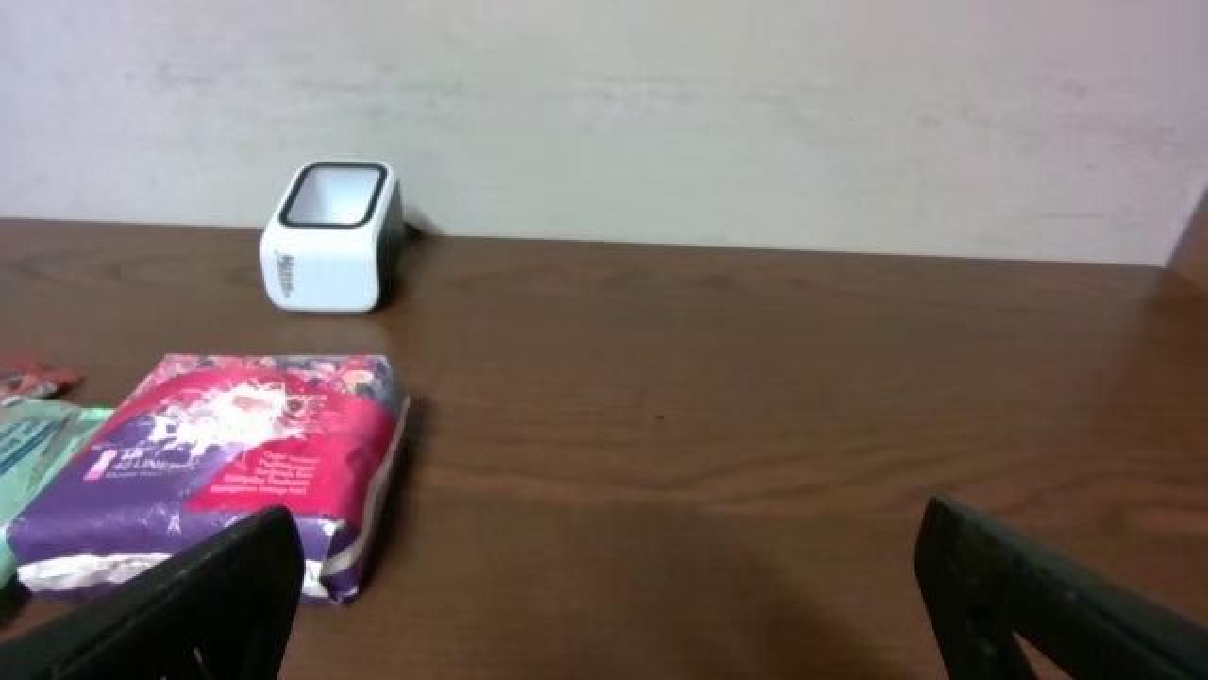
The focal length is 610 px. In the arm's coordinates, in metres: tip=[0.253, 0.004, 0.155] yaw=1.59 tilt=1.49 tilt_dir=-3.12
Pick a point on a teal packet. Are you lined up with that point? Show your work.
Teal packet: at (48, 427)
Going straight down, the gripper lands: below the image
Offset right in the image ~ -0.279 m
Offset up in the image ~ 0.175 m
Image right, in the arm's axes = (cos(yaw), sin(yaw)) = (cos(1.59), sin(1.59)) = (-0.019, 1.000)
Image up, in the arm's axes = (-sin(yaw), cos(yaw)) = (-1.000, -0.019)
Move = offset right * image right + offset up * image up = -0.279 * (-0.019, 1.000) + 0.175 * (-1.000, -0.019) = (-0.170, -0.282) m
Target = tip + move = (0.253, 0.004) + (-0.170, -0.282) = (0.083, -0.278) m
Length of the move = sqrt((-0.170)**2 + (-0.282)**2) = 0.329 m
Lined up (within 0.02 m)? 0.329 >= 0.02, so no
